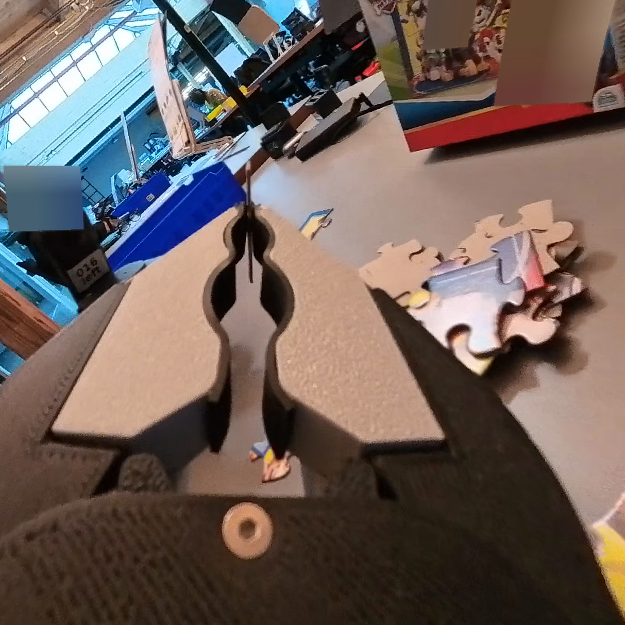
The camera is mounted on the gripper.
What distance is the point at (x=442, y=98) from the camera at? About 355 mm
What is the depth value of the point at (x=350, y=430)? About 71 mm
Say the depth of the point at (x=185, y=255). About 100 mm
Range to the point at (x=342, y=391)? About 76 mm
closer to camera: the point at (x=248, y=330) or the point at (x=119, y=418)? The point at (x=119, y=418)
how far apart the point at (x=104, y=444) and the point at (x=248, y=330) About 357 mm
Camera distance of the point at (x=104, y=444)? About 63 mm
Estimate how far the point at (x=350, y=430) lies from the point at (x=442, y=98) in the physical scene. About 366 mm
